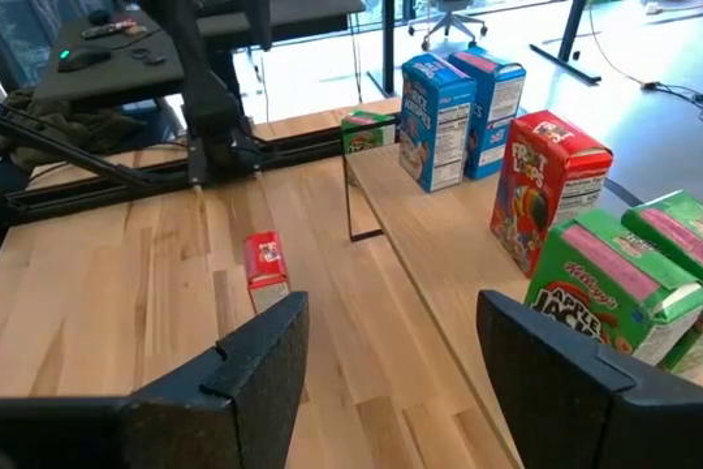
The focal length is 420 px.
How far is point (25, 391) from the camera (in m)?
0.476
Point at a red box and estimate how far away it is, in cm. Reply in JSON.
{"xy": [556, 162], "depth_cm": 30.1}
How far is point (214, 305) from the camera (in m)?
0.554
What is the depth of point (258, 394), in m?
0.069
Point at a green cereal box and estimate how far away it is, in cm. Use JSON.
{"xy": [612, 288], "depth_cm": 21.7}
